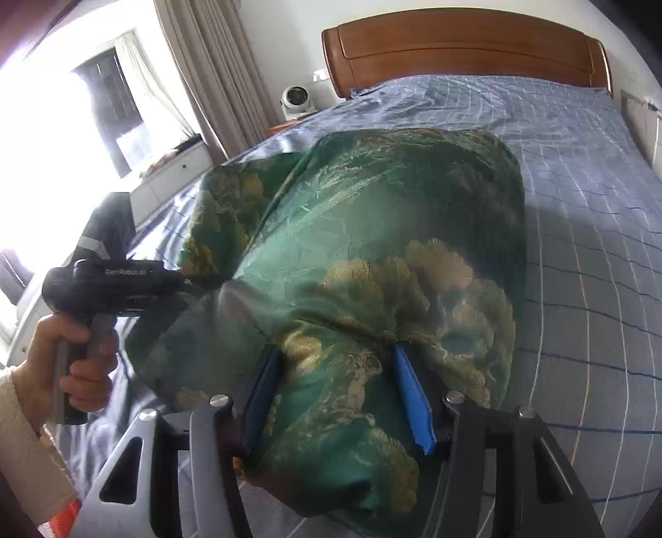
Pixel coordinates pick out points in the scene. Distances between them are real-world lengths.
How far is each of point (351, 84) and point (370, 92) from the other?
264mm

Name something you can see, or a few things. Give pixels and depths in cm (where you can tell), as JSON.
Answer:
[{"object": "small white fan", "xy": [296, 99], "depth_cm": 145.4}, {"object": "wooden headboard", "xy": [455, 45]}, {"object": "bed", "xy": [599, 248]}, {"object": "garment", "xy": [393, 215], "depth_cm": 11.9}]

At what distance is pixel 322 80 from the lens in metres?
1.408

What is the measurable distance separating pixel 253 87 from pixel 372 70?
100.3 cm

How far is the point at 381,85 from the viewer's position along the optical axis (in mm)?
1097

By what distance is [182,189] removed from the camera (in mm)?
1488

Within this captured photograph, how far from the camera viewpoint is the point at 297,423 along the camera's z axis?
74mm

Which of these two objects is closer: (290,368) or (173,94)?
(290,368)

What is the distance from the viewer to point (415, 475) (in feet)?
0.201

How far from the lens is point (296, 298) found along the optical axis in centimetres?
11.0

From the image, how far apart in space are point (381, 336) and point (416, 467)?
0.180ft

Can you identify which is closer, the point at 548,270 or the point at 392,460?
the point at 392,460

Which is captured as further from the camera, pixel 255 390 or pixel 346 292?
pixel 346 292

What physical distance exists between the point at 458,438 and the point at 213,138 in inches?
79.12

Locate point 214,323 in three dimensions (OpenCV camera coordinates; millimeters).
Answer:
(-64, 20, 123)

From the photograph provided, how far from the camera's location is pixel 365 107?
2.678ft

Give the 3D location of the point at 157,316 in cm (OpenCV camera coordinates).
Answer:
(-10.9, 1.9, 12.8)

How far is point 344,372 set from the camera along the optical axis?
0.085 m
